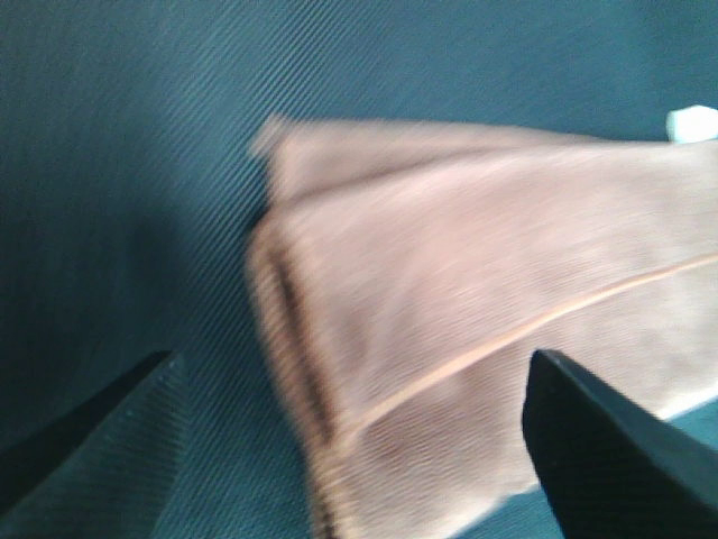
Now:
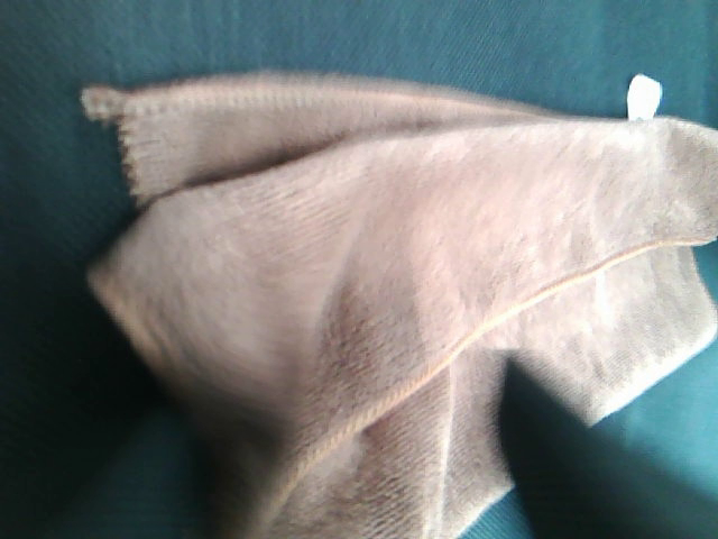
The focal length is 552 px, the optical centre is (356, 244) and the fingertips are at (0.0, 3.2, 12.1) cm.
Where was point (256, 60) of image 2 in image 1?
[389, 111]
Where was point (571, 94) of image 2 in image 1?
[624, 124]
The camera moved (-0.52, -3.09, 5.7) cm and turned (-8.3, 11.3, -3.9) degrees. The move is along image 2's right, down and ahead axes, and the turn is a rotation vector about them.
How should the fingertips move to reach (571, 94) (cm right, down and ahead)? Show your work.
Match in image 1: (624, 124)
Lens distortion: small
Without the rotation = (624, 124) rotated by (8.3, -11.3, 3.9) degrees = (517, 64)
Disparity in x = 517 - 571 = -54 px
Pixels from centre = 517 - 356 = 161 px
Depth = (focal length * move right - pixels from centre * move ahead) / disparity = (552 * (-0.52) - 161 * 5.7) / (-54) = (-287.04 - 917.7) / (-54) = -1204.74 / (-54) = 22.3 cm
Right of the camera ~ 8.5 cm
Down from the camera ~ -6.0 cm
Offset = (right, down, depth) - fingertips = (8.5, -6.0, 22.3) - (0.0, 3.2, 12.1) = (8.5, -9.2, 10.2) cm
Between the fingers? no
